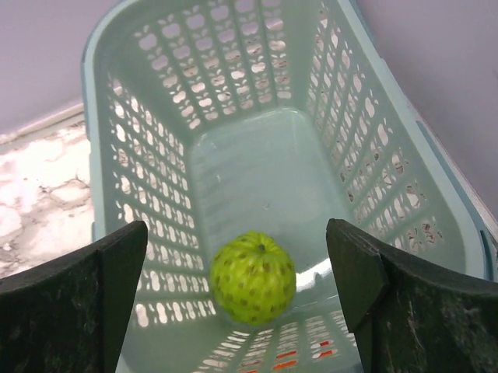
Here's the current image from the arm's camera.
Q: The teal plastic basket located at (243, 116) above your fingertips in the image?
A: yep
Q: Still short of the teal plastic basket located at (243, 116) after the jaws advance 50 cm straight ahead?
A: nope
